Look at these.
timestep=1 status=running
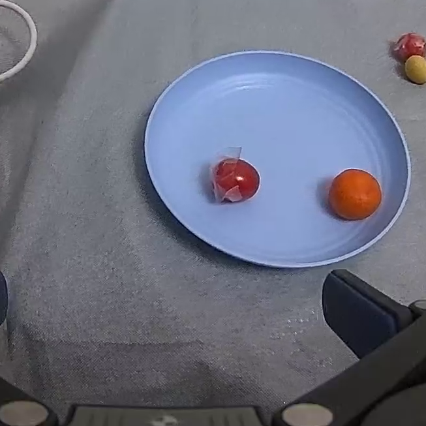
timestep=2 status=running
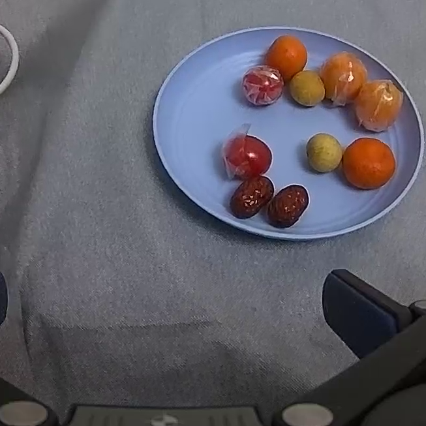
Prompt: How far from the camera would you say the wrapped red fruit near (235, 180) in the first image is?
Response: About 32.6 centimeters.

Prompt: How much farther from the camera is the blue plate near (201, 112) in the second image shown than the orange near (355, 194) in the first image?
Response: 5.4 centimeters.

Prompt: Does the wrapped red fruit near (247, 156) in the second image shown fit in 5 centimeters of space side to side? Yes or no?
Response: Yes.

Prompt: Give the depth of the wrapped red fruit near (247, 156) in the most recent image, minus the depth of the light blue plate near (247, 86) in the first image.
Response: -7.9 centimeters.

